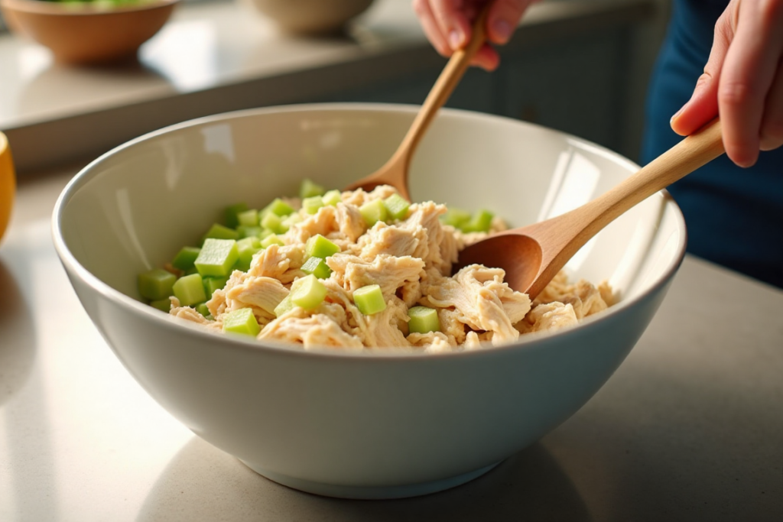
Estimate depth: the wooden spoon at <586, 220>. I need it in m. Roughly is fine. 0.53
what length is the bowl rim at <337, 352>
I need it in m. Roughly is fine. 0.24
how far away is the bowl rim at <337, 352> from the camera in this shot
I need it in m. Roughly is fine. 0.41
